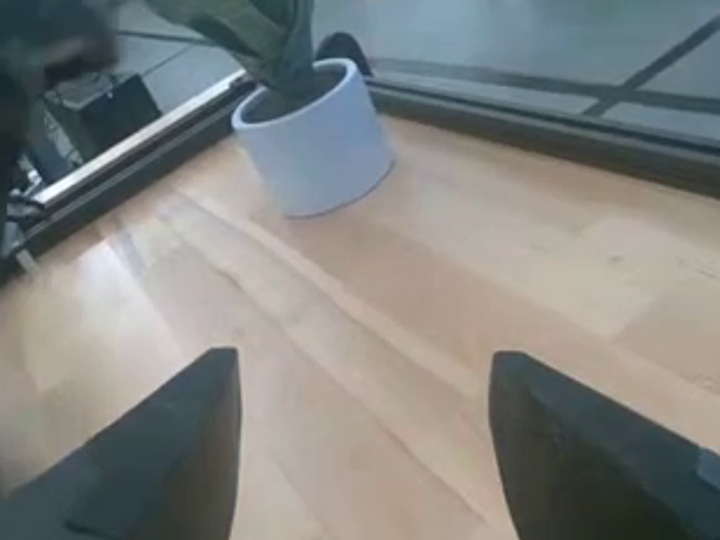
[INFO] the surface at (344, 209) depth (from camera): 0.533 meters
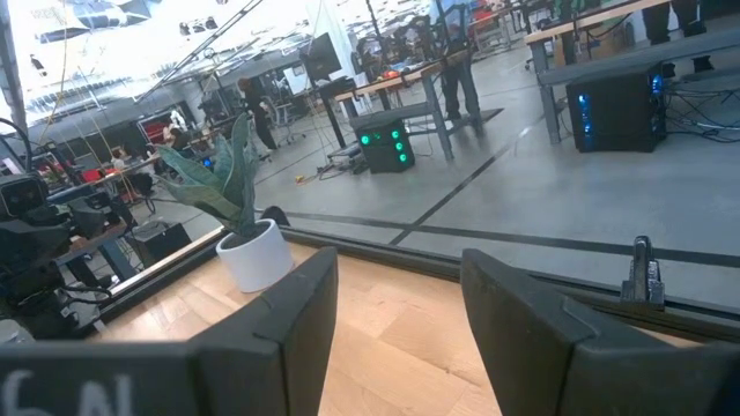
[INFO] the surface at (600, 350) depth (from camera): 0.054 meters
